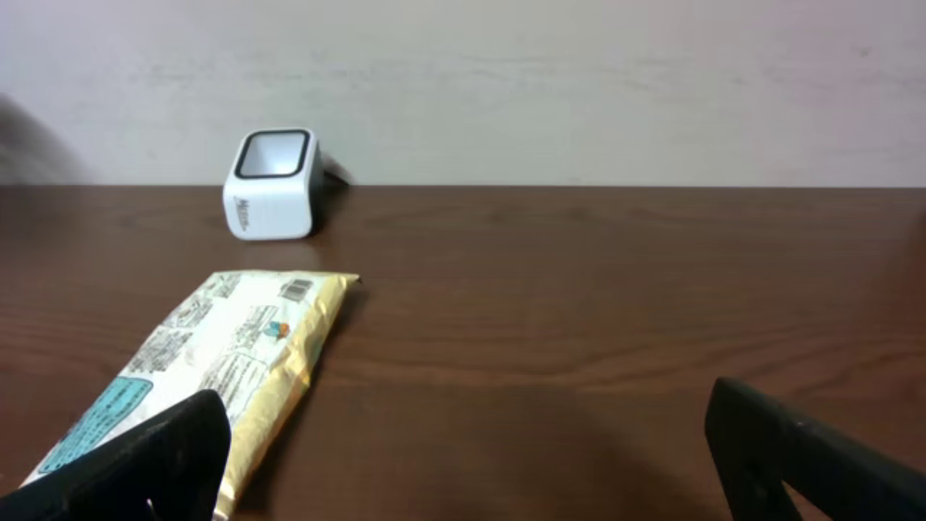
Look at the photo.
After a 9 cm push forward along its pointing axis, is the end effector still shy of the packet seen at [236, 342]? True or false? true
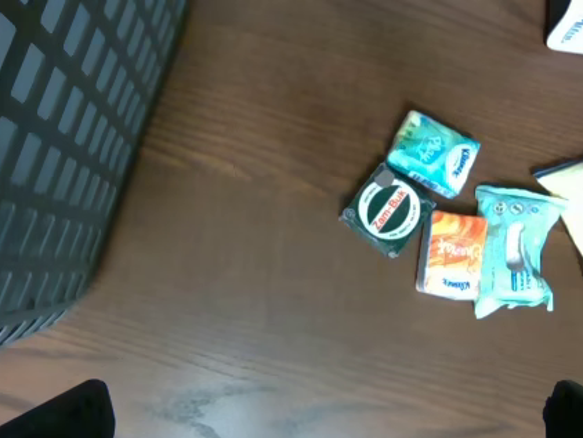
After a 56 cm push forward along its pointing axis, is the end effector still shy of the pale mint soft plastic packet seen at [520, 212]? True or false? false
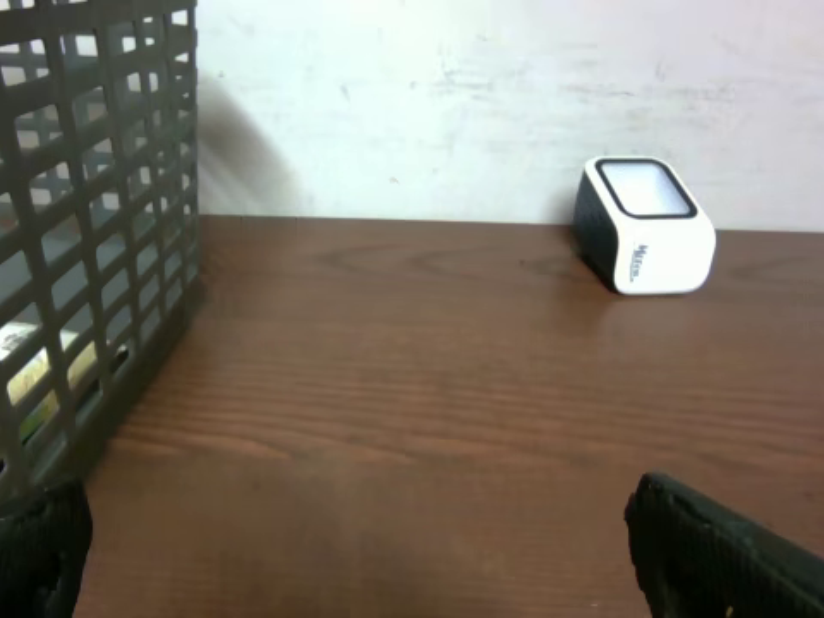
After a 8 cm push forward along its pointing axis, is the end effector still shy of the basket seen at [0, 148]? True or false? true
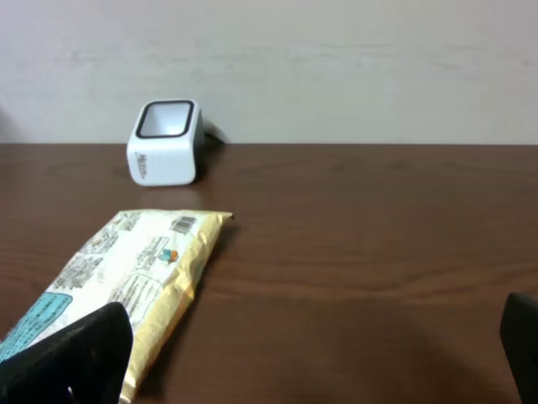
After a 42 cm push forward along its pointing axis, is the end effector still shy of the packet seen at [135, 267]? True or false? false
